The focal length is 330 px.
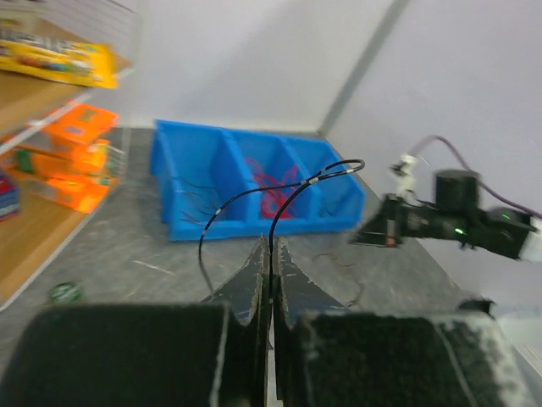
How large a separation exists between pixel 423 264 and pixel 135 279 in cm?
71.3

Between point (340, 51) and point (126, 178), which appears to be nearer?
point (126, 178)

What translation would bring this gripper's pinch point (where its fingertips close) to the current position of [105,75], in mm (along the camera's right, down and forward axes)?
(-209, -179, 259)

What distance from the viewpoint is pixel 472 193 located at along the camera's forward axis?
52.2cm

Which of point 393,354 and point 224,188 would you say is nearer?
point 393,354

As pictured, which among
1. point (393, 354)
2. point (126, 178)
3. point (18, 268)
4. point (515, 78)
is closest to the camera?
point (393, 354)

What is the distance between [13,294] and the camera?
1.432ft

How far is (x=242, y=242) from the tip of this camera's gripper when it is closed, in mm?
535

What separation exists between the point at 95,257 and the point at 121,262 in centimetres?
4.0

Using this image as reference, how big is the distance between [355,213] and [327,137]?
501 millimetres

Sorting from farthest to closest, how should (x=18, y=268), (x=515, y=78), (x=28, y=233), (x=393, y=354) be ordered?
(x=515, y=78) > (x=28, y=233) > (x=18, y=268) > (x=393, y=354)

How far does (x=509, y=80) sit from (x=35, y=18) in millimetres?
935

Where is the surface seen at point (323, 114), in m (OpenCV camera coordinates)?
(0.170, -0.318, 1.181)

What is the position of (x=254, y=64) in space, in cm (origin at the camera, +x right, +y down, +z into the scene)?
(-5.8, -37.1, 87.5)

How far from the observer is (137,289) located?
519mm

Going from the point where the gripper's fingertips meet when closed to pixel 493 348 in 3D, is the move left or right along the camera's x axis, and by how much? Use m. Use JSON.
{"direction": "right", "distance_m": 0.023}

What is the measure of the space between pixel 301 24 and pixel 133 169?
1.846 feet

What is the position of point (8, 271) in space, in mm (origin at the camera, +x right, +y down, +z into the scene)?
(-365, 92, 449)

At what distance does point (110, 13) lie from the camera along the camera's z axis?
624mm

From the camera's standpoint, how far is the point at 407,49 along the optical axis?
3.158 feet

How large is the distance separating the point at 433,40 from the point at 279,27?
42.9cm

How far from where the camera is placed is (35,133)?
0.472 metres

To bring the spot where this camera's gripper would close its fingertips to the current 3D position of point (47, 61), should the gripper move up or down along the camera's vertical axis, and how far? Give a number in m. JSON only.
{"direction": "up", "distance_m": 0.181}

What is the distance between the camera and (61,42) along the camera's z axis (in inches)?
15.16

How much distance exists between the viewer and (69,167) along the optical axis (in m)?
0.514

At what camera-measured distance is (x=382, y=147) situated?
1061mm
